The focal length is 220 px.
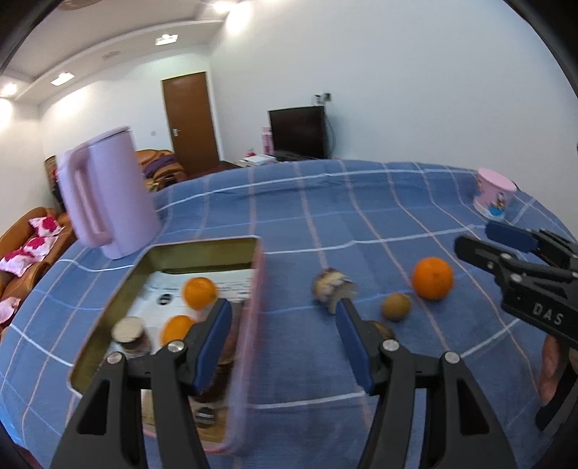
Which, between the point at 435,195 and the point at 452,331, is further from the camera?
the point at 435,195

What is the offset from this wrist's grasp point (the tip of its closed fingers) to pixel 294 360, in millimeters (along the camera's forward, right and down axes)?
(29, 9, 56)

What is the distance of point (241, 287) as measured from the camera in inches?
9.14

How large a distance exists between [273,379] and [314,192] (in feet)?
1.032

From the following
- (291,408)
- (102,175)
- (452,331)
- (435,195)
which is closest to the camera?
(291,408)

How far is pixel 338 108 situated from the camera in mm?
1381

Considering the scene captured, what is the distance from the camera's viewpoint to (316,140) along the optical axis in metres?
1.545

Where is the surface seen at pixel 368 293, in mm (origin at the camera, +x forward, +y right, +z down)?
(208, 86, 47)

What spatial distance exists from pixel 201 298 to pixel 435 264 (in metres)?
0.230

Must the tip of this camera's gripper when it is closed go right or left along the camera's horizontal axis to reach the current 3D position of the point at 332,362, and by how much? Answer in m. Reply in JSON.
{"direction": "right", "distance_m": 0.040}

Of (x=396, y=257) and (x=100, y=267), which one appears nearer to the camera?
(x=396, y=257)

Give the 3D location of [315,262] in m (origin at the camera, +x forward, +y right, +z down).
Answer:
(0.257, 0.039, 0.019)

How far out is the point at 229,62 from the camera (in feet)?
7.802

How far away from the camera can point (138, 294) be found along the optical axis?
8.45 inches

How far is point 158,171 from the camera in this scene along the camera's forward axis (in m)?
2.745

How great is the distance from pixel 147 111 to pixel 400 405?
4.482 m

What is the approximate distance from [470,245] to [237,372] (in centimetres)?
17.6

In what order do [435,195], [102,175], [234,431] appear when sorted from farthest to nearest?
[435,195] > [102,175] > [234,431]

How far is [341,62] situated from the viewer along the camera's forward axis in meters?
1.123

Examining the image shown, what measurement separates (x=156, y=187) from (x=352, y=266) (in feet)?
8.205

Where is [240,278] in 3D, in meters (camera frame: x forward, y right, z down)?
(0.243, -0.047, 0.036)

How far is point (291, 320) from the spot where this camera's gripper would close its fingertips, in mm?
72

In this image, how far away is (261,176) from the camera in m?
0.400

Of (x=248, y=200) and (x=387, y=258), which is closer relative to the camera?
(x=387, y=258)

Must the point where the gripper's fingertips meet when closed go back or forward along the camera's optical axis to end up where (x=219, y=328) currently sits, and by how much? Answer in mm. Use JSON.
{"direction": "back", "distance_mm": 38}

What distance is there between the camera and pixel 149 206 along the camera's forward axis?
1.150 feet

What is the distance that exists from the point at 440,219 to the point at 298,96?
1.890m
